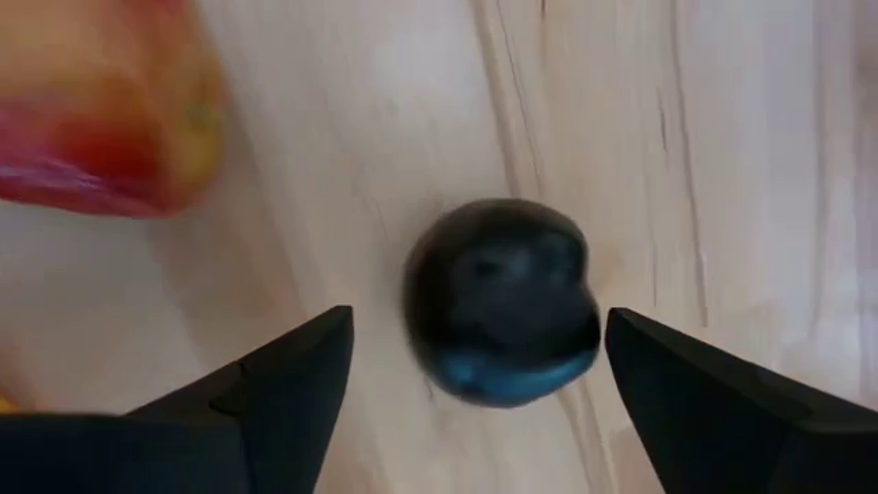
Distance from the end of the fingers to the dark fruit at (501, 308), please. In centimetres, please. Answer: 0.9
